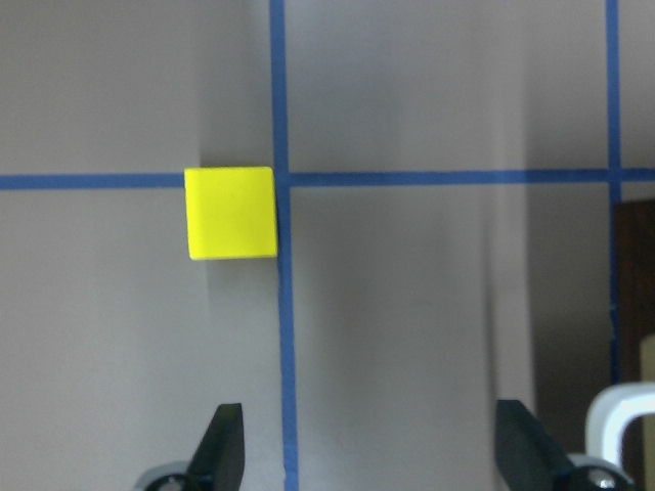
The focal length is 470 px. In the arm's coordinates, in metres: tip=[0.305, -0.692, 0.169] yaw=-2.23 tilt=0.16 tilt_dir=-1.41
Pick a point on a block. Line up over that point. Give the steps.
Block: pixel (230, 199)
Where the gripper would land: (323, 331)
Offset right in the image ≈ -0.057 m
Offset up in the image ≈ 0.086 m
Image right, in the arm's axes = (cos(yaw), sin(yaw)) = (cos(-2.23), sin(-2.23)) = (-0.612, -0.790)
Image up, in the arm's axes = (-sin(yaw), cos(yaw)) = (0.790, -0.612)
Move = offset right · image right + offset up · image up = -0.057 · (-0.612, -0.790) + 0.086 · (0.790, -0.612) = (0.103, -0.008) m
Target = tip + move = (0.305, -0.692) + (0.103, -0.008) = (0.408, -0.700) m
Length of the move = √(0.103² + (-0.008)²) = 0.103 m
Already lined up (within 0.02 m)? 0.103 ≥ 0.02, so no
